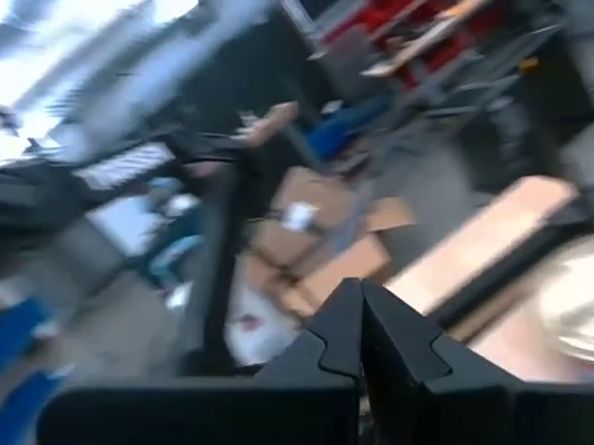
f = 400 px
Figure out the depth difference between pixel (290, 72) and the closer pixel (395, 244)
[A] 300 cm
[B] 155 cm
[C] 80 cm
Answer:
B
How far is pixel (290, 72) away from pixel (150, 77)?
[A] 230 cm
[B] 130 cm
[C] 73 cm
[D] 41 cm
Answer:
B
Is it the case that pixel (577, 109) lies farther from the camera than pixel (129, 412)?
[A] No
[B] Yes
Answer:
B
Distance of pixel (313, 190) from the lens?
[A] 56 cm
[B] 145 cm
[C] 234 cm
[D] 91 cm
Answer:
C
